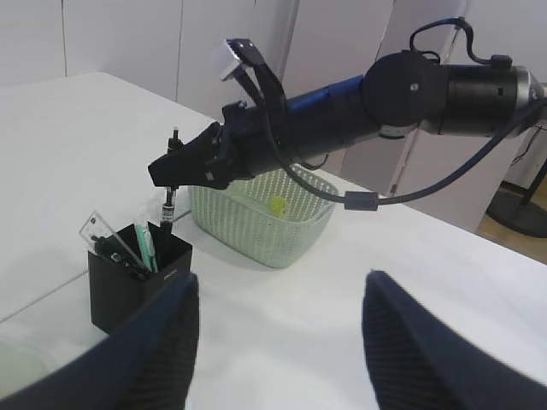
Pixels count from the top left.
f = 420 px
The slim dark pen at (168, 209) on the left side of the tool? True or false?
true
Tell me the distance between the camera and the slim dark pen at (168, 209). I need it in cm.
45.5
